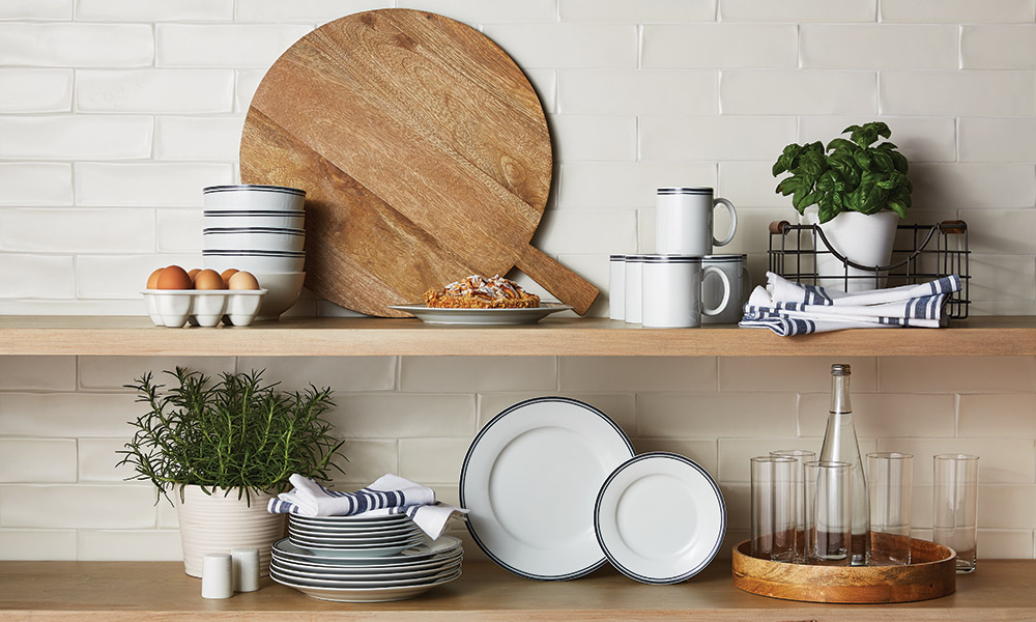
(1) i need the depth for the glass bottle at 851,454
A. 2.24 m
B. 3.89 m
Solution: A. 2.24 m
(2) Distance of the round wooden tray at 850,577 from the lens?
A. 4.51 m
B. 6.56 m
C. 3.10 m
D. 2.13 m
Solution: D. 2.13 m
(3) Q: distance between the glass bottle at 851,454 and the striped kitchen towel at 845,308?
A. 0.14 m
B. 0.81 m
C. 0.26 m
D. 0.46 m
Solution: C. 0.26 m
